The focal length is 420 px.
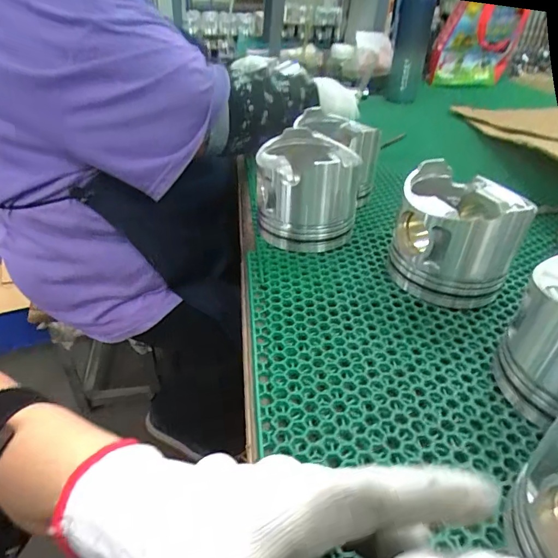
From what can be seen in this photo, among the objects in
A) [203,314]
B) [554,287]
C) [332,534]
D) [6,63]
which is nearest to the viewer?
[332,534]

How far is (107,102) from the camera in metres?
0.518

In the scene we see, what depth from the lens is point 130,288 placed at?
2.295ft

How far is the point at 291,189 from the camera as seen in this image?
0.428 meters

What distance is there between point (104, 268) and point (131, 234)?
0.246ft

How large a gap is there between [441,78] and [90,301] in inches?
43.35

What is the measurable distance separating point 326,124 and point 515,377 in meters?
0.398

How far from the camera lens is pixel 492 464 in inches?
10.72

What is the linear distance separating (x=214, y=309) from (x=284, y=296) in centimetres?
37.3

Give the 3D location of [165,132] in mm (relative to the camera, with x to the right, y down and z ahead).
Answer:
(-146, -187, 541)

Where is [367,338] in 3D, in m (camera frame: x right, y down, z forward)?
(0.075, 0.051, 0.362)

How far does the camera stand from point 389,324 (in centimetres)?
37.6

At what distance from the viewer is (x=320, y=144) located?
48.1 cm

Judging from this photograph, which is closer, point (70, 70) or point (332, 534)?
point (332, 534)

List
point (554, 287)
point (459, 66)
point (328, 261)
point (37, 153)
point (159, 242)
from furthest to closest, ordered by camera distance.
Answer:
point (459, 66)
point (159, 242)
point (37, 153)
point (328, 261)
point (554, 287)

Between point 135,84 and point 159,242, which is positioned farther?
point 159,242

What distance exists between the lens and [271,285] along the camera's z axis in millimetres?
412

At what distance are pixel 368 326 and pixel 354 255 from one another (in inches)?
4.15

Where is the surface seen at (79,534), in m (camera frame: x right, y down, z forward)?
(-0.084, 0.107, 0.177)

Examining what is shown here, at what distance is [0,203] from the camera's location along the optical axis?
0.639 meters

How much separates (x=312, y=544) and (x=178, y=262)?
1.948 ft

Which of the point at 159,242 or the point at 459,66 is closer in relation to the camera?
the point at 159,242

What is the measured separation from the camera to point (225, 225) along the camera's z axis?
2.233 feet
